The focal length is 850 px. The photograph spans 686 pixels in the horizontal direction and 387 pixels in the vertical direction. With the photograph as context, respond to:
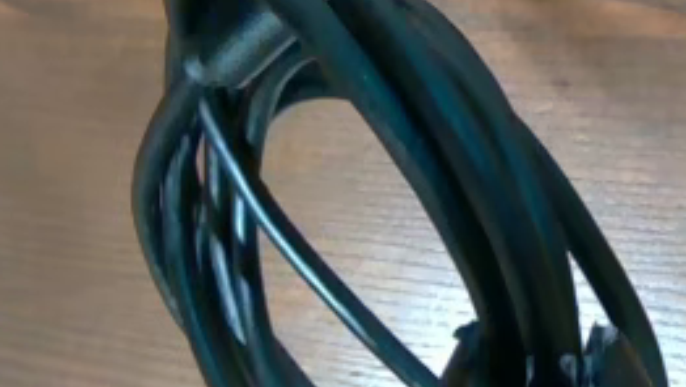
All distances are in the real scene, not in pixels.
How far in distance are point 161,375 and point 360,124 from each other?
122mm

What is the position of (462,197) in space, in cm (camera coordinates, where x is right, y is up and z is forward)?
(1.4, 0.0, 10.2)

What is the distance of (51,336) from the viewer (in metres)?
0.361

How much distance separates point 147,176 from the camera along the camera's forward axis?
15.0cm

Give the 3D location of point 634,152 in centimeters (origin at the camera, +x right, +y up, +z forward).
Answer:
(9.5, 1.3, 26.6)

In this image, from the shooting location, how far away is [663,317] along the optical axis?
26.8 centimetres

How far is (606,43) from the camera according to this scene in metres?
0.266

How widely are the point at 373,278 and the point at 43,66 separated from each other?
0.154 meters

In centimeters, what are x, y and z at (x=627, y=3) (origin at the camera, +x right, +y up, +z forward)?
(9.2, 6.1, 26.2)

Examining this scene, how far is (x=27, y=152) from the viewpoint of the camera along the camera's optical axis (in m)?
0.358

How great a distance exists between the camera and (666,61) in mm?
259

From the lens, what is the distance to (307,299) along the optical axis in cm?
31.8

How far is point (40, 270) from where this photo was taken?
0.360m

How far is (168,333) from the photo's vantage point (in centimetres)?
34.1
